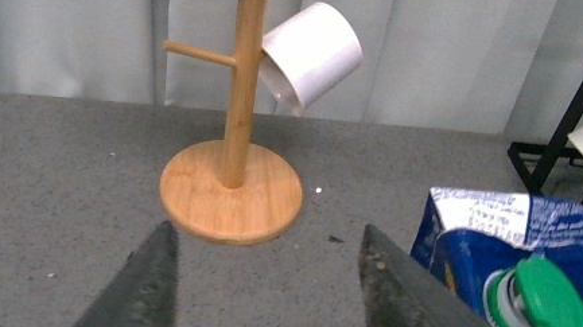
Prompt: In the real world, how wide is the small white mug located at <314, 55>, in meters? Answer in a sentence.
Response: The real width of the small white mug located at <314, 55> is roughly 0.061m.

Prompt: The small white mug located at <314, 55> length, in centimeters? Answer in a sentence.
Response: The estimate for the length of the small white mug located at <314, 55> is 8.8cm.

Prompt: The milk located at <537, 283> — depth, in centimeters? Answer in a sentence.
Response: Seen from the camera, the milk located at <537, 283> lies at a depth of 17.0cm.

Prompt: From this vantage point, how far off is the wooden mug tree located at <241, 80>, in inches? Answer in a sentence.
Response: In camera coordinates, the wooden mug tree located at <241, 80> has a depth of 16.2in.

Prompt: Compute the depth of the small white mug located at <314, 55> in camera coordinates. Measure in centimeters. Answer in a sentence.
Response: From the lens, the small white mug located at <314, 55> is about 40.1cm away.

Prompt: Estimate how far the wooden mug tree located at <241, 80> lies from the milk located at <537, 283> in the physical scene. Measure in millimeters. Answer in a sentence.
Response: The 3D distance between the milk located at <537, 283> and the wooden mug tree located at <241, 80> comes to 271mm.

